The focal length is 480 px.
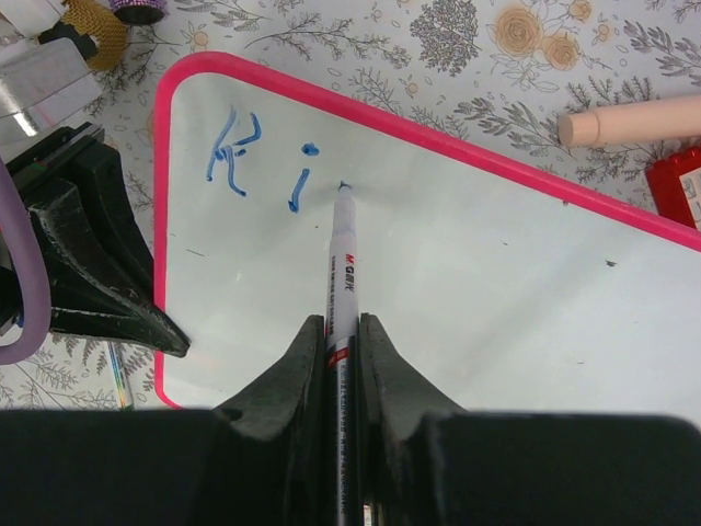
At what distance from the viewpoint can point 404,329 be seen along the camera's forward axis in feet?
0.778

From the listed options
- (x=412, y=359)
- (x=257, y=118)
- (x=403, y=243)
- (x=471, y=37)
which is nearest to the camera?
(x=257, y=118)

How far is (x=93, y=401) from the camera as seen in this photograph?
0.368 meters

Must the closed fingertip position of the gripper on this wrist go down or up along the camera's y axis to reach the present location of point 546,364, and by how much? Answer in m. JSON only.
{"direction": "down", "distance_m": 0.030}

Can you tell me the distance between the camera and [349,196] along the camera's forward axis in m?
0.179

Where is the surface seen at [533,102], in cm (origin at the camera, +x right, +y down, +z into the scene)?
(15.2, -13.3, 39.5)

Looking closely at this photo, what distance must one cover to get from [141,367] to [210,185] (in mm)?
235

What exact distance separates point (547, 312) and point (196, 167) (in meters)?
0.162

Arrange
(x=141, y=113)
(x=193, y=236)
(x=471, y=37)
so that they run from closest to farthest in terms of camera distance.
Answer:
(x=193, y=236)
(x=141, y=113)
(x=471, y=37)

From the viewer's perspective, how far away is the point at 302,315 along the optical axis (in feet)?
0.809

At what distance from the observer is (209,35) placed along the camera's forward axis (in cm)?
36.5

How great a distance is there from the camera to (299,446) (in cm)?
6.8

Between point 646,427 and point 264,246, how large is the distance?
0.630ft

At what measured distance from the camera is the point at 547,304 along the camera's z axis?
0.677ft

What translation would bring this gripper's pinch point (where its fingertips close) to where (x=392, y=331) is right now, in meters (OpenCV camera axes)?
(0.024, 0.015, 0.092)

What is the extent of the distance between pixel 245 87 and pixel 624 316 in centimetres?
18.1

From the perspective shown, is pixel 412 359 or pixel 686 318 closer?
pixel 686 318

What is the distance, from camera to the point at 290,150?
7.02 inches

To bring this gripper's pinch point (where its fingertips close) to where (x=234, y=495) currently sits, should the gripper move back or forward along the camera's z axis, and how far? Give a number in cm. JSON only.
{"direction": "back", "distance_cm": 10.5}

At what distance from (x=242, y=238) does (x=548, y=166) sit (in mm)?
290

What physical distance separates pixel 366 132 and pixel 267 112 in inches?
1.42

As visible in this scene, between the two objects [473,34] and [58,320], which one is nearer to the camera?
[58,320]

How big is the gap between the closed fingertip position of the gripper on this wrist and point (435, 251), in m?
0.066

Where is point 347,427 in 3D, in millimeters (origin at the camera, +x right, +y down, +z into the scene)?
(-1, 34, 97)

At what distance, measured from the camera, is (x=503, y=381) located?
252 millimetres

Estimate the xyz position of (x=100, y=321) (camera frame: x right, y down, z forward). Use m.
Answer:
(-0.143, 0.033, 0.266)

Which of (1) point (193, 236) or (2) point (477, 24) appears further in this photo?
(2) point (477, 24)
